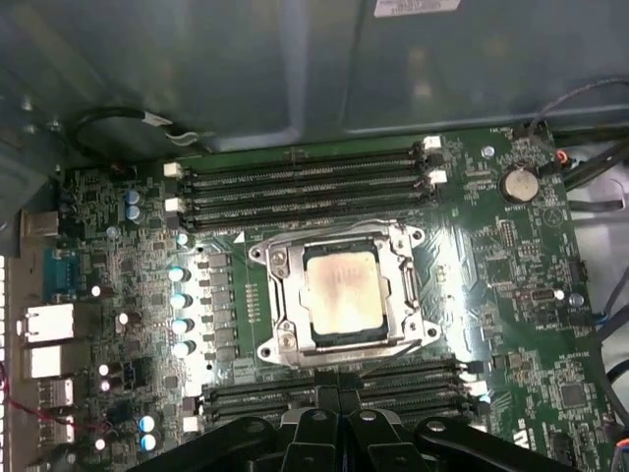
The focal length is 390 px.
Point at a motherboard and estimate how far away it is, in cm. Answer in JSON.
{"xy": [411, 263], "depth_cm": 22.3}
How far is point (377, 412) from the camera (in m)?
0.117
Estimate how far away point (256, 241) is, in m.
0.230
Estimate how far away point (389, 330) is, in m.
0.217
